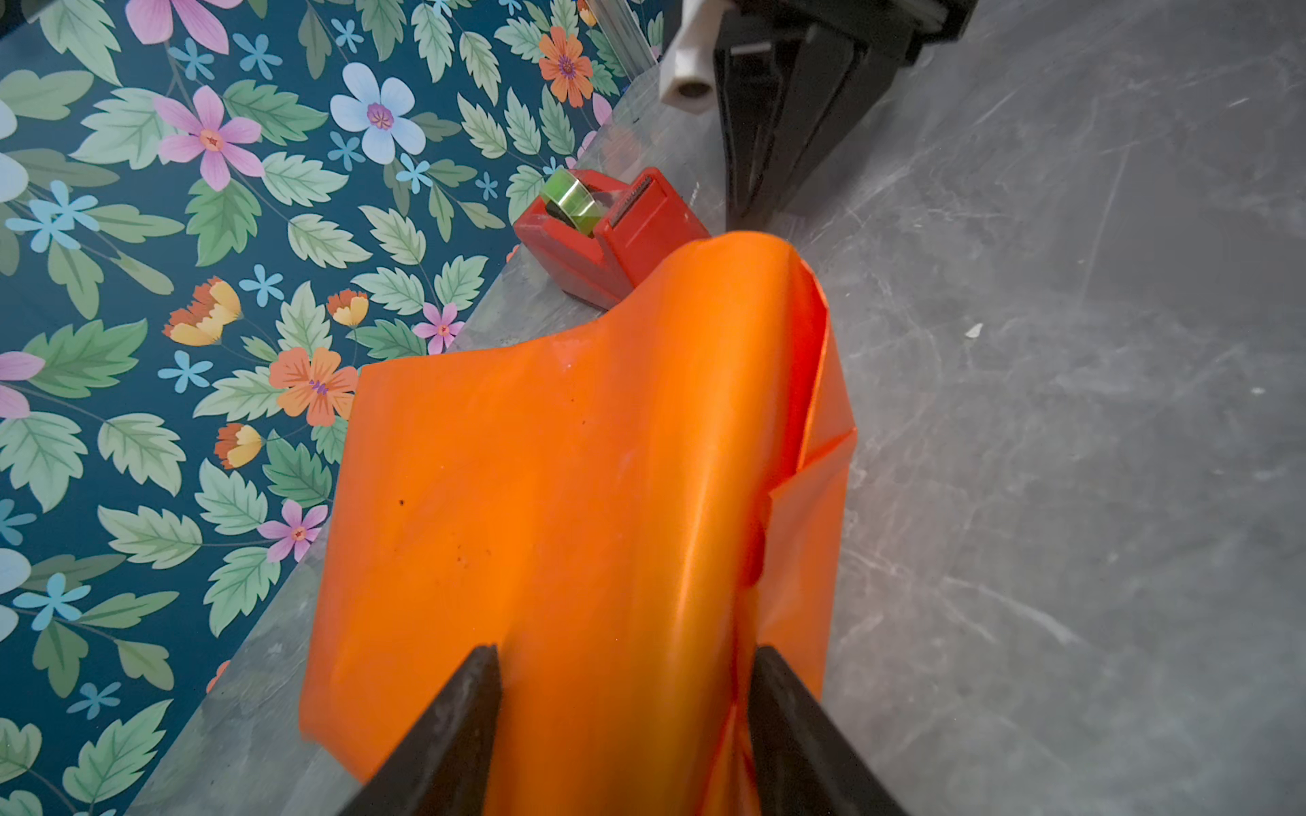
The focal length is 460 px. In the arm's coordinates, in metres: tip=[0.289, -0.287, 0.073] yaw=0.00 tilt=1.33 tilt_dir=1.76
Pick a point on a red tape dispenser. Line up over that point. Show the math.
Red tape dispenser: at (600, 230)
Spot straight below the gripper: (632, 667)
Error right in the picture: about -0.015 m
Error up in the picture: about 0.200 m
Picture right, in the arm's axes = (cos(yaw), sin(yaw)) = (cos(0.00), sin(0.00)) = (1.000, 0.000)
Picture up, in the arm's axes = (-sin(yaw), cos(yaw)) = (0.000, 1.000)
Move = error right * picture right + error up * picture up = -0.015 * (1.000, 0.000) + 0.200 * (0.000, 1.000) = (-0.015, 0.200) m
Goal = tip + move = (0.289, -0.287) + (-0.015, 0.200) = (0.274, -0.087) m
Distance to move = sqrt((-0.015)^2 + 0.200^2) = 0.201 m
Lined up already (within 0.02 m)? 0.201 >= 0.02, so no
